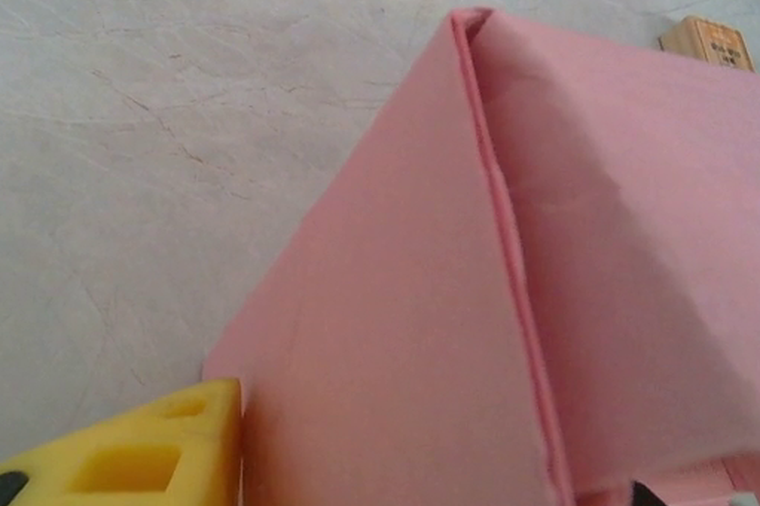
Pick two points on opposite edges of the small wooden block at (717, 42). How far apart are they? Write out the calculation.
Real size ≈ 3.1 cm
Edge pixels: (669, 30), (747, 51)
Size in pixels = √((747 − 669)² + (51 − 30)²) = 81 px
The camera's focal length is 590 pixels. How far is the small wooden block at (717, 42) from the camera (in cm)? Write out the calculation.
Depth = focal length × real size / size in pixels = 590 × 3.1 / 81 = 22.6 cm
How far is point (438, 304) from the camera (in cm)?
5.5
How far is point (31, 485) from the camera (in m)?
0.061
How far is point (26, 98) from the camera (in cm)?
13.7
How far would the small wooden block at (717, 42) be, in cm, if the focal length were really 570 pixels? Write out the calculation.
Depth = focal length × real size / size in pixels = 570 × 3.1 / 81 = 21.8 cm
